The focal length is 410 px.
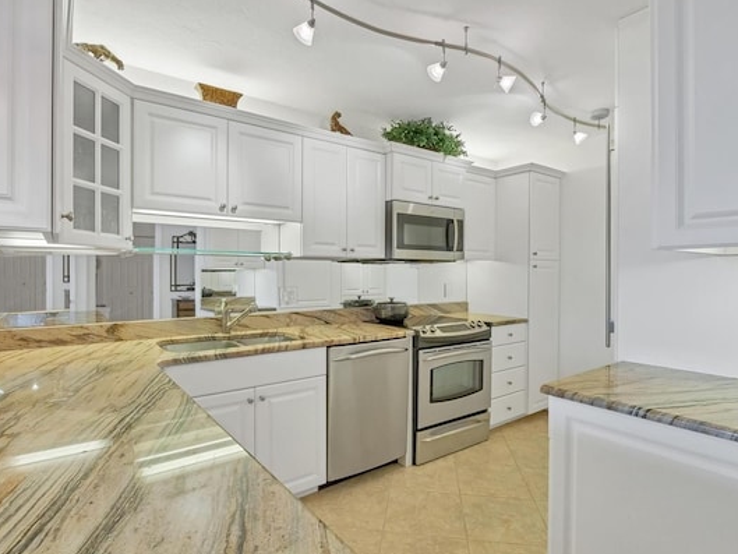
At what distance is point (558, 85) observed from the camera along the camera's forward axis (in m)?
2.76

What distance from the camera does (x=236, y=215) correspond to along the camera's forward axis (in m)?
2.42

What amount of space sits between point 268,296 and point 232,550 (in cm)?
235

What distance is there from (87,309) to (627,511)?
256 cm

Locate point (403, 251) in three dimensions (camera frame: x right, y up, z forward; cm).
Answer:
(26, 19, 306)

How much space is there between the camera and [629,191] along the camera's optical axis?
1909mm

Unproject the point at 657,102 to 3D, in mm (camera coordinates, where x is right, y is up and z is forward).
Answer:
(954, 577, 1392)

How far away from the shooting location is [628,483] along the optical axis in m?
1.31

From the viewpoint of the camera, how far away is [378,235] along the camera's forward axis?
120 inches

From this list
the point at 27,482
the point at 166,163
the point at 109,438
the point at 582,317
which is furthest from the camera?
the point at 582,317

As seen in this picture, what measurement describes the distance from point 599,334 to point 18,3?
163 inches

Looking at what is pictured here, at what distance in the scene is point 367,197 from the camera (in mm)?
2978

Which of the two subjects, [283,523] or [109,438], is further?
[109,438]

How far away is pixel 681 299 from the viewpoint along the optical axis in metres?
1.76

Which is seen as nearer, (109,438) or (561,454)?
(109,438)

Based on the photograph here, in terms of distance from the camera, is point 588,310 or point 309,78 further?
point 588,310

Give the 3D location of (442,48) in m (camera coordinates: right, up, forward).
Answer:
(0.40, 1.23, 2.24)

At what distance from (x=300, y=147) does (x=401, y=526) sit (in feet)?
7.47

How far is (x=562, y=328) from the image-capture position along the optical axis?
389cm

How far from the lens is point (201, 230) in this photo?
2.52 metres

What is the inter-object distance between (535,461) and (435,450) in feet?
2.28

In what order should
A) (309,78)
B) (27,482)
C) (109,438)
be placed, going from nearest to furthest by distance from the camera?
(27,482) < (109,438) < (309,78)

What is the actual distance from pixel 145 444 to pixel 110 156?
1578 mm
